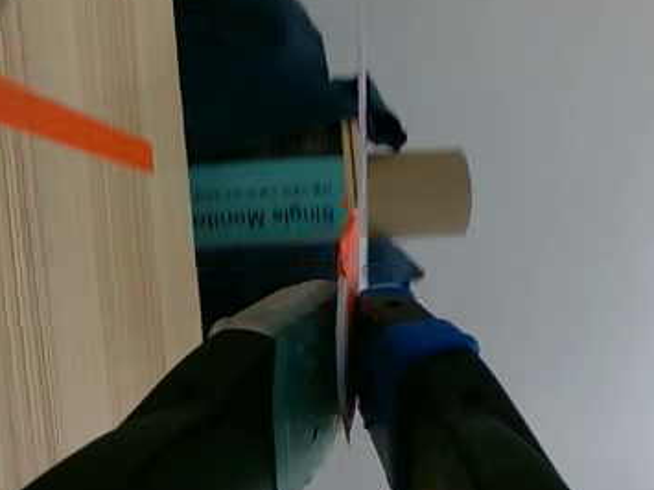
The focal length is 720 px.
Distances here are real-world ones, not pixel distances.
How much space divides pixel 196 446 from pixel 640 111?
42.64 inches

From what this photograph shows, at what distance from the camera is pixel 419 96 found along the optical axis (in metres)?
1.056

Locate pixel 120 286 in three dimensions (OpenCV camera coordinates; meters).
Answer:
(-0.109, 0.023, 0.401)

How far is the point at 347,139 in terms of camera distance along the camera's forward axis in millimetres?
591

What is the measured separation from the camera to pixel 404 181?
2.024ft

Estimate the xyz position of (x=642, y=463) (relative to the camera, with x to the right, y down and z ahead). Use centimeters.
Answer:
(77.7, 54.0, 167.0)

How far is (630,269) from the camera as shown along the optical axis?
4.071 ft

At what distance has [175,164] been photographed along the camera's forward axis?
0.506m

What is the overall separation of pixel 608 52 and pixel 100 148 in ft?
2.624

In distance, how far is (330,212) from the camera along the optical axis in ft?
1.929

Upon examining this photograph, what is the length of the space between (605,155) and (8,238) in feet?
3.180

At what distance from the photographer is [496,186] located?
114.9 cm

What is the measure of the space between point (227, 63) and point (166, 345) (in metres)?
0.227

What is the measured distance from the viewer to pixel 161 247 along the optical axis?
1.520ft

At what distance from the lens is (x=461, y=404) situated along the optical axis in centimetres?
8.7

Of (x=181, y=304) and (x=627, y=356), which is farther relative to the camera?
(x=627, y=356)

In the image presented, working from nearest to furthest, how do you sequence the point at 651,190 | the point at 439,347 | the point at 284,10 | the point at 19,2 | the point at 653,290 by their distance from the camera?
the point at 439,347 → the point at 19,2 → the point at 284,10 → the point at 651,190 → the point at 653,290

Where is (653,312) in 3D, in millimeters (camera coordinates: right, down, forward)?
(623, 128, 1311)

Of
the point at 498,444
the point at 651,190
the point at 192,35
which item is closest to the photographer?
the point at 498,444

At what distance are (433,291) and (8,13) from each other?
1068mm

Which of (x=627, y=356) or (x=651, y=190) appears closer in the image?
(x=651, y=190)

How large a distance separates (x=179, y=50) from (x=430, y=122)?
1.912ft

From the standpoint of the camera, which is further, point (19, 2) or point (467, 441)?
point (19, 2)
